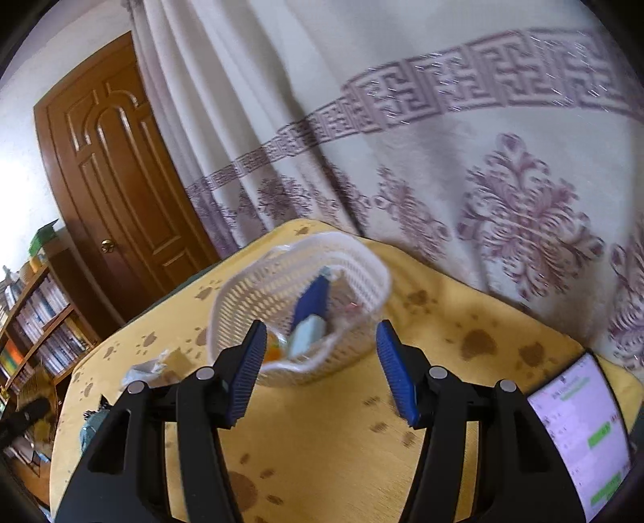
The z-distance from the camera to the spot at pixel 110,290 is one thousand forty millimetres.
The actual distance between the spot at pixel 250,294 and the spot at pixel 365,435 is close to two hundred eight millimetres.
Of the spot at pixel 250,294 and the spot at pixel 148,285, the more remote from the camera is the spot at pixel 148,285.
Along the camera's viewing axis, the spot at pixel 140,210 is one thousand twenty-seven millimetres out.
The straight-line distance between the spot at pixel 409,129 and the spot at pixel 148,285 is one thousand four hundred forty-seven millimetres.
